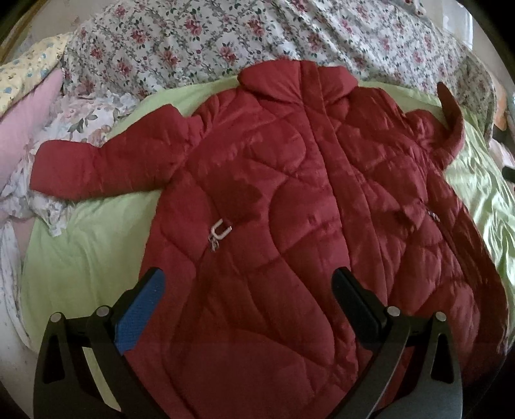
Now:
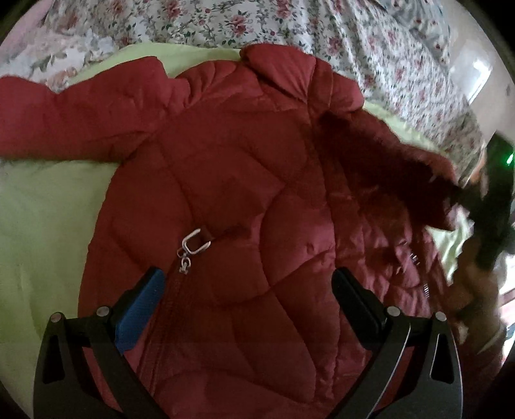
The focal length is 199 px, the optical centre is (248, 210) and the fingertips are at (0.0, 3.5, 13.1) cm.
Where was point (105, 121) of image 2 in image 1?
[144, 160]
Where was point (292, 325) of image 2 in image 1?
[302, 284]
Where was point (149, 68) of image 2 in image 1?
[168, 114]
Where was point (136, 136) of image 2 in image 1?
[170, 167]
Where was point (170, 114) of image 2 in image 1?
[192, 145]
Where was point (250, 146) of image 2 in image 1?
[255, 153]
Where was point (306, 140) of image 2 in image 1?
[305, 135]
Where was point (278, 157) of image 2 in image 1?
[280, 155]
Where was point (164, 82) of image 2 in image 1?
[182, 122]
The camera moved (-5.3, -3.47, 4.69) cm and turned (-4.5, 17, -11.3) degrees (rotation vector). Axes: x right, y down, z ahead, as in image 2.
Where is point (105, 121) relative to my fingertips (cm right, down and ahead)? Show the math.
Same point in image 1: (144, 160)
Lens distortion: too large to triangulate
Estimated depth ≈ 17.3 cm
Right of the camera ≈ -17.0 cm
Down from the camera ≈ -10.6 cm
From the fingertips = (right, down, depth) − fingertips = (-17.0, -10.6, 17.3) − (0.0, 3.5, 13.1) = (-17.0, -14.1, 4.2) cm
Between the fingers? no
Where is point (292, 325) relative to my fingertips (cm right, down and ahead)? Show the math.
Same point in image 1: (302, 284)
Lens distortion: large, but it has little effect on this depth
With the camera's turn undone = (302, 284) rotated by (4.5, -17, 11.3) degrees = (228, 268)
Shift in x = 228 − 292 = -64 px
Pixels from centre = 228 − 248 = -20 px
Depth = (focal length × move right − pixels from centre × move ahead) ÷ shift = (199 × (-5.3) − (-20) × 4.69) ÷ (-64) = (-1054.7 − (-93.8)) ÷ (-64) = -960.9 ÷ (-64) = 15.0 cm
Right of the camera ≈ 3.8 cm
Down from the camera ≈ 10.0 cm
From the fingertips = (right, down, depth) − fingertips = (3.8, 10.0, 15.0) − (0.0, 3.5, 13.1) = (3.8, 6.5, 1.9) cm
Between the fingers? no
